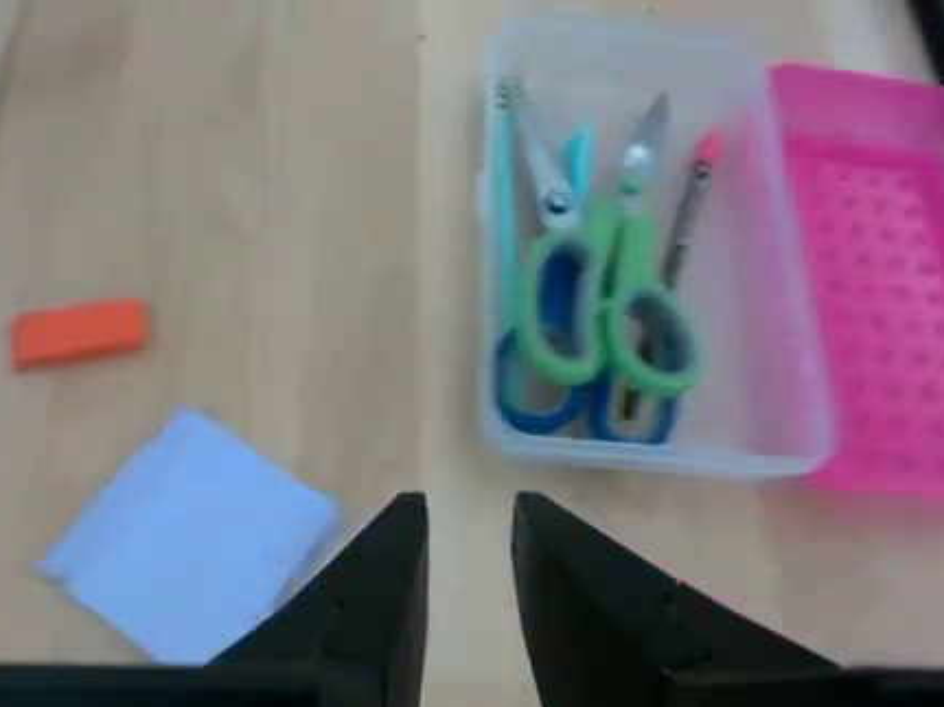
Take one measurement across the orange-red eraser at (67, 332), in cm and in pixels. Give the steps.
True size ≈ 5.0 cm
Edge pixels: (10, 343), (146, 319)
Apparent size = √((146 − 10)² + (343 − 319)²) = 138 px
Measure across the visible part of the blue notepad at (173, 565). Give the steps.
True size ≈ 7.4 cm
Edge pixels: (123, 631), (259, 456)
Apparent size = √((259 − 123)² + (631 − 456)²) = 222 px
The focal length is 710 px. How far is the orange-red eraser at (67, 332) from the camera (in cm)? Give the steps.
Depth = focal length × true size / apparent size = 710 × 5.0 / 138 = 25.7 cm
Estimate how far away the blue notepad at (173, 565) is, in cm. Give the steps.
Depth = focal length × true size / apparent size = 710 × 7.4 / 222 = 23.7 cm
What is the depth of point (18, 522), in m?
0.245
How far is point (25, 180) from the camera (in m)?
0.297
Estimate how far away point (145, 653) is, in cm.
23.3
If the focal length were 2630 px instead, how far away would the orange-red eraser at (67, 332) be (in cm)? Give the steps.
Depth = focal length × true size / apparent size = 2630 × 5.0 / 138 = 95.3 cm
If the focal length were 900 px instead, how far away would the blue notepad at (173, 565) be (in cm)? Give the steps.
Depth = focal length × true size / apparent size = 900 × 7.4 / 222 = 30.0 cm
